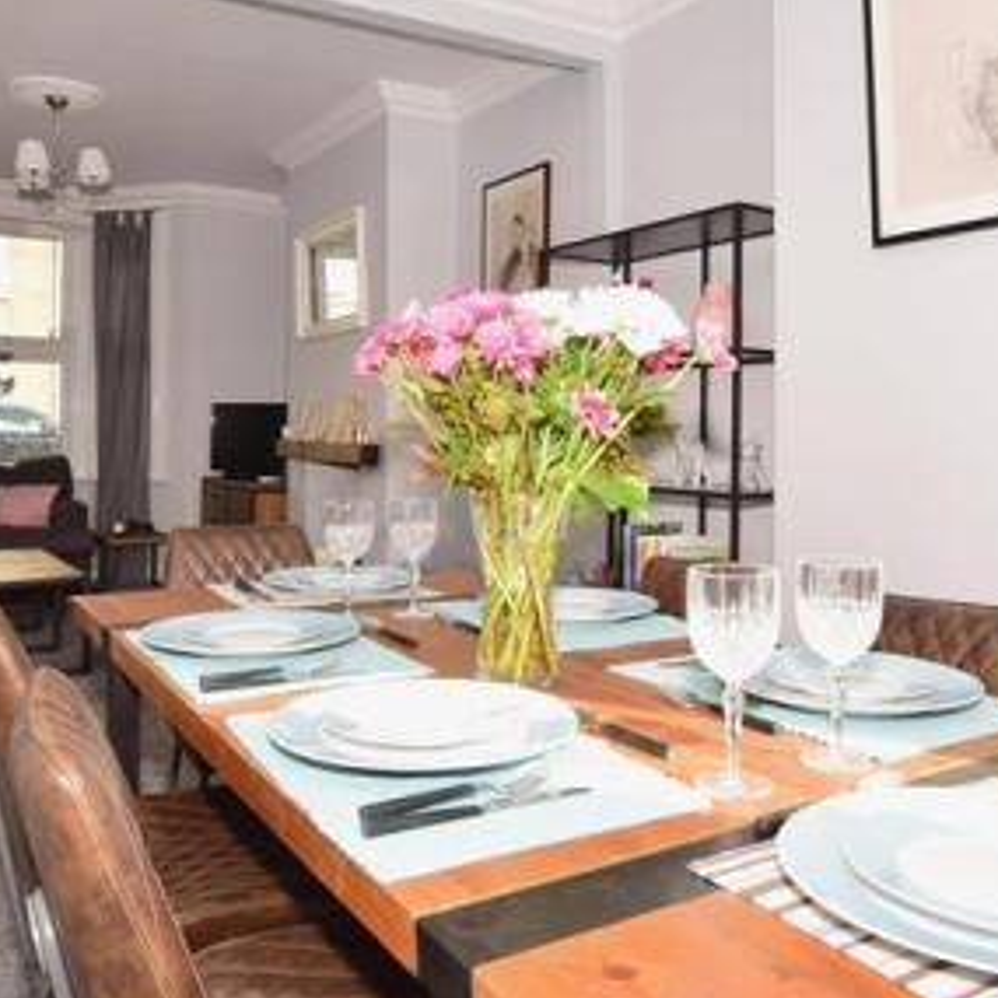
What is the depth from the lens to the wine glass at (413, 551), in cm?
170.8
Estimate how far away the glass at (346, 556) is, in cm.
168.4
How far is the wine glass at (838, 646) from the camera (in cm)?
94.1
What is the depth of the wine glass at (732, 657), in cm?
86.8
